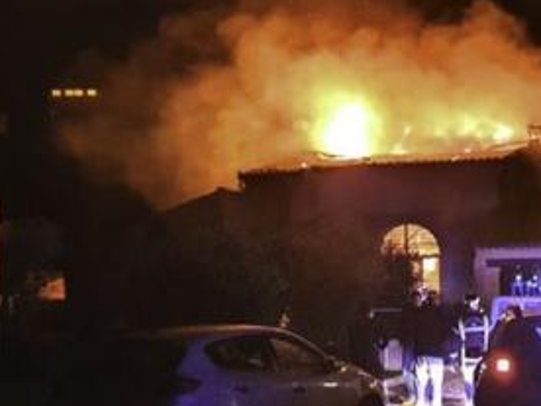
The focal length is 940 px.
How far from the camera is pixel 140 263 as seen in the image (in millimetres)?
14217

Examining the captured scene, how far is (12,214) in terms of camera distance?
81.4 ft

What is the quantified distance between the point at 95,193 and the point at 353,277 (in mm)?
11678

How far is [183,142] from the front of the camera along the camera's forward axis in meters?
27.5

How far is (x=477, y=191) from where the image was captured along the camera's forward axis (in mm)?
23134

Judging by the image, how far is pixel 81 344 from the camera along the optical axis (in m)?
8.00

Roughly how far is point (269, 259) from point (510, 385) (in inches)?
286

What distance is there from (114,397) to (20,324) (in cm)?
1316

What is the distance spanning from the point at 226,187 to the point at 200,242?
13041 mm

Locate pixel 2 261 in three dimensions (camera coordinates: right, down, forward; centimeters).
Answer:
(-547, 127, 2083)

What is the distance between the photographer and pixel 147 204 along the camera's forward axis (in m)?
26.6

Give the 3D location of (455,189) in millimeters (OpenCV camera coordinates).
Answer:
(4608, -363, 23290)

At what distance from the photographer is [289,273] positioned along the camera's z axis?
15640 millimetres

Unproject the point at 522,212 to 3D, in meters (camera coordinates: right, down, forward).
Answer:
(6.25, 0.21, 22.98)

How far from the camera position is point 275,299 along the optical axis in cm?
1409

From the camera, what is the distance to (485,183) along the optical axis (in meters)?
23.1

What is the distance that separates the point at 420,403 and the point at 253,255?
3.72 meters

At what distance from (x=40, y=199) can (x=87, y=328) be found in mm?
7544
